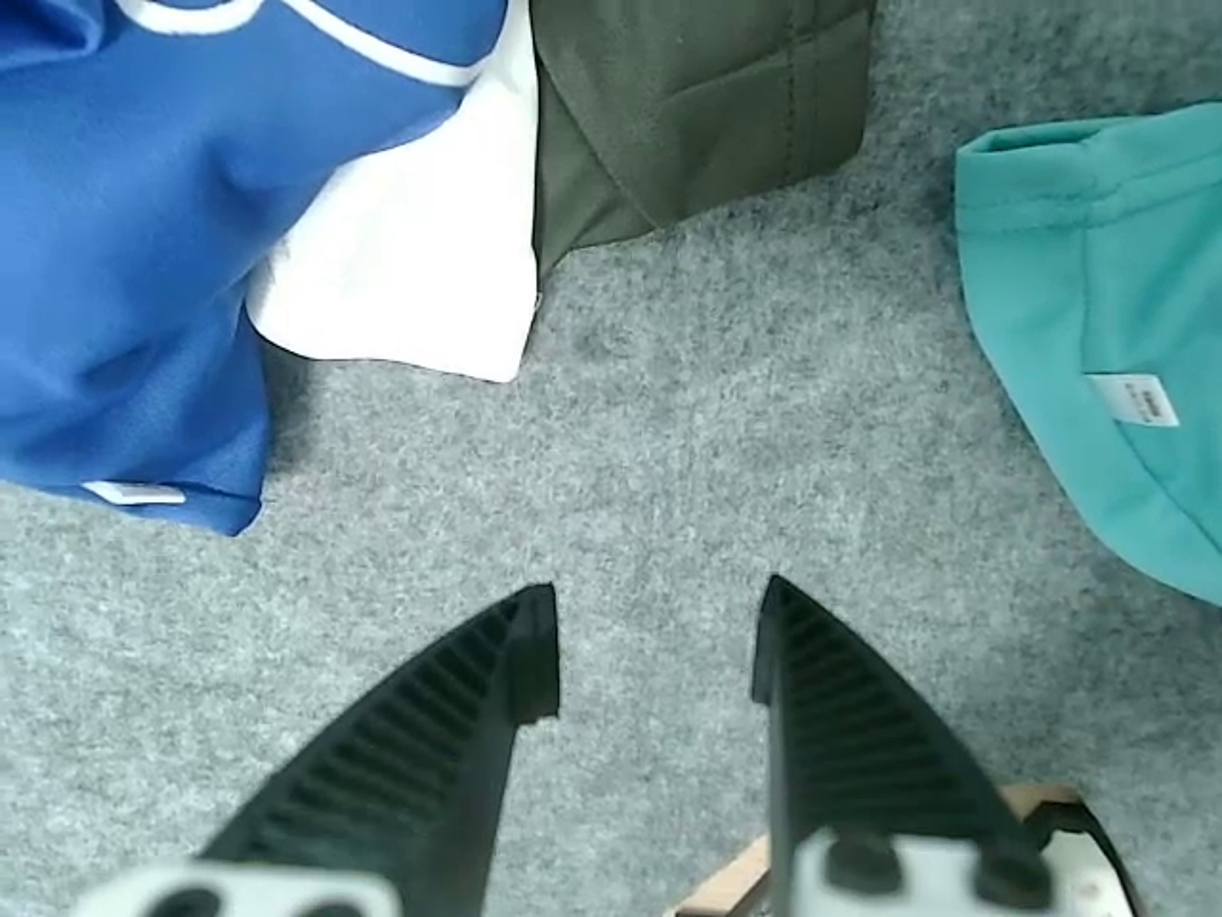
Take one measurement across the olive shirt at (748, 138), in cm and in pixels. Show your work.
Physical size ≈ 6.5 cm
Endpoints: (539, 138), (862, 138)
Size in pixels = 862 − 539 = 323 px
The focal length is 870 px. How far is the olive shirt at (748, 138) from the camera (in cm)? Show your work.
Depth = focal length × physical size ÷ size in pixels = 870 × 6.5 ÷ 323 = 17.5 cm
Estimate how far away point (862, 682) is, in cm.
10.4
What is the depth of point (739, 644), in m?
0.224
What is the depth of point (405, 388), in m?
0.190
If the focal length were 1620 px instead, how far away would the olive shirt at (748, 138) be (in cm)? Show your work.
Depth = focal length × physical size ÷ size in pixels = 1620 × 6.5 ÷ 323 = 32.6 cm
